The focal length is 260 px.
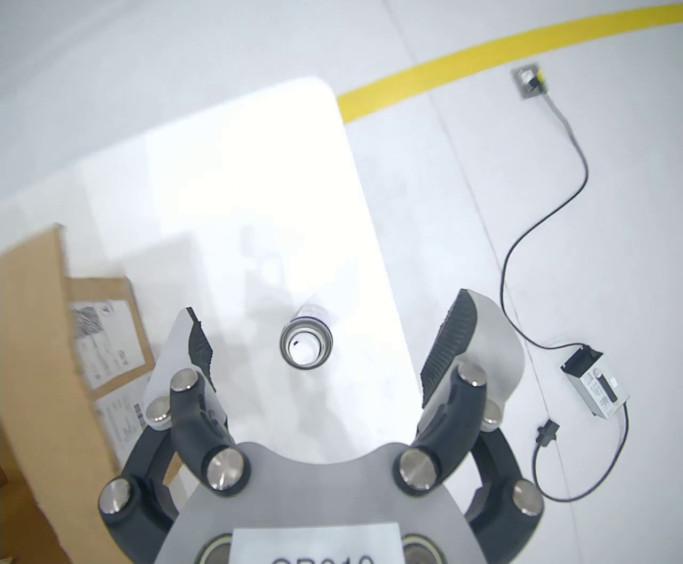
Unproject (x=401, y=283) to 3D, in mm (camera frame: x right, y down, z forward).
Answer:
(221, 23, 815)

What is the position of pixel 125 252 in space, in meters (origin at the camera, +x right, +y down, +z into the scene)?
(-0.236, -0.028, 0.295)

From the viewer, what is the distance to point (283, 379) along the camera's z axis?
0.300 metres

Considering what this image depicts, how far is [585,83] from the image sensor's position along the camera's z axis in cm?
80.2

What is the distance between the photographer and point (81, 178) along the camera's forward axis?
0.965ft

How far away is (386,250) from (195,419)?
78.5cm

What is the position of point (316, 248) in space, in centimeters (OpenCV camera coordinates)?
(-1.7, -3.1, 29.3)

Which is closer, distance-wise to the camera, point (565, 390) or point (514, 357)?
point (514, 357)

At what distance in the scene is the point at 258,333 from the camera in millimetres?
298

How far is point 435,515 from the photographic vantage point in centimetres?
5.3

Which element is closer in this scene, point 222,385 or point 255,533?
point 255,533

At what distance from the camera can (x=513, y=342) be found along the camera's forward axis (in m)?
0.082

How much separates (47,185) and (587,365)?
4.361 feet

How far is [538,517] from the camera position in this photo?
2.24 inches

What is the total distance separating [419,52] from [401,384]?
1032 millimetres

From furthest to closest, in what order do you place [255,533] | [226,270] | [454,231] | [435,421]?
1. [454,231]
2. [226,270]
3. [435,421]
4. [255,533]

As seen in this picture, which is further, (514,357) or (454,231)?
(454,231)

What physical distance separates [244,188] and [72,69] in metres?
1.200

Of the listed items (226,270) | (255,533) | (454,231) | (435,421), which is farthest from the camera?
(454,231)

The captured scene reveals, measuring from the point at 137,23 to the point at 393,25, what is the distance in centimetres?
90.4

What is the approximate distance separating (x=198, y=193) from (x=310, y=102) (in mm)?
165

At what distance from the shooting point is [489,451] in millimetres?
73

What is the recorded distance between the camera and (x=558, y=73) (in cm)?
80.4
